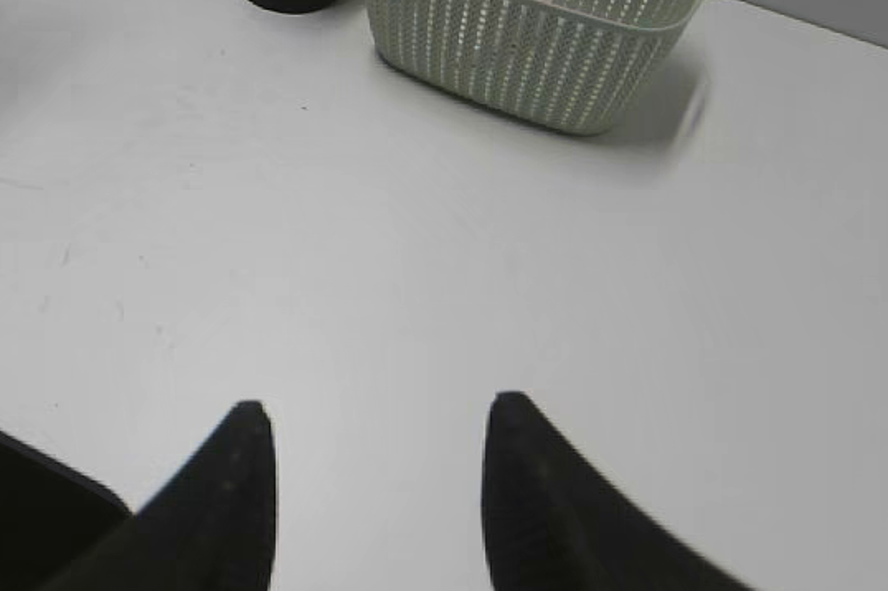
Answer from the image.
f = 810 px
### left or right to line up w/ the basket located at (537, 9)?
right

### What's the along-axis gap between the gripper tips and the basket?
37.0 centimeters

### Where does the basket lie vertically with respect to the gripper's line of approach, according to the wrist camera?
up 3.0 centimeters

